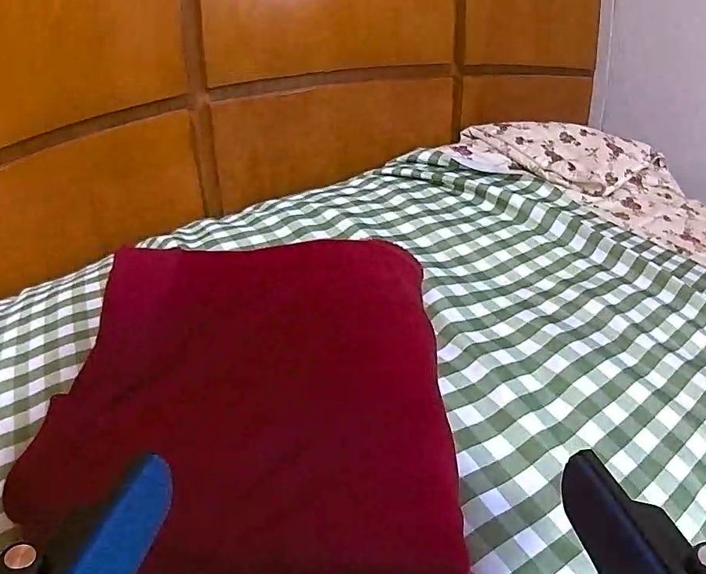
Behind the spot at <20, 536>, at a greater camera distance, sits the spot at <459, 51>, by 48 cm.
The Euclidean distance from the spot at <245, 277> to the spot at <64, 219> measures 34 cm.
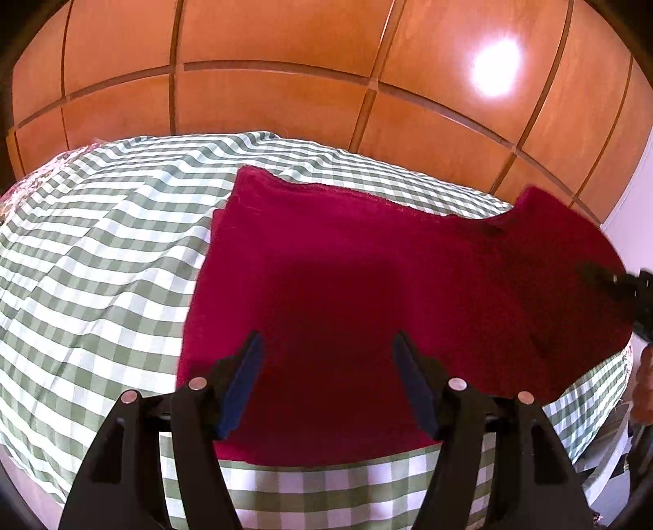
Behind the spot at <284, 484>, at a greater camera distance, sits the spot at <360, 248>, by 12 cm.
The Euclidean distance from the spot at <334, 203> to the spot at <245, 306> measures 14 cm.
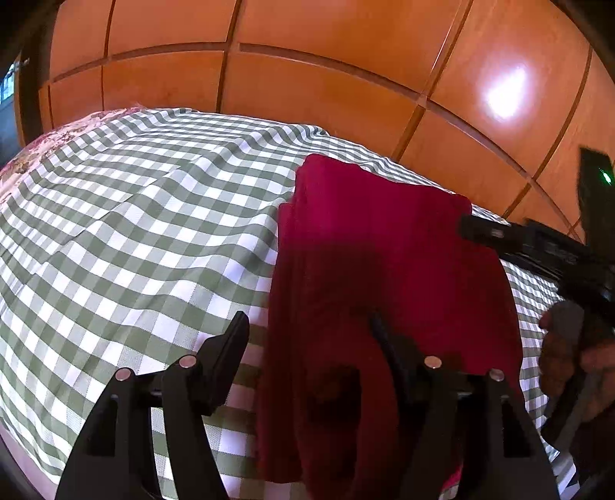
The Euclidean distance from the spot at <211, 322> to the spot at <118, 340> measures 7 cm.
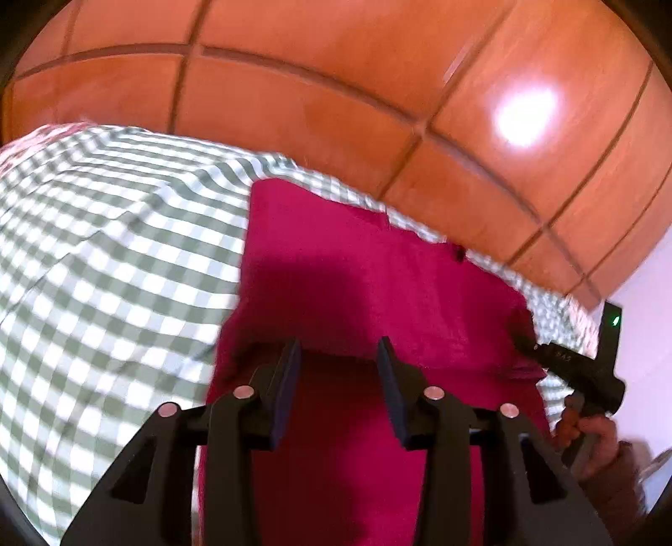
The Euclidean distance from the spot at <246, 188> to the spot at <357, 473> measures 30 cm.
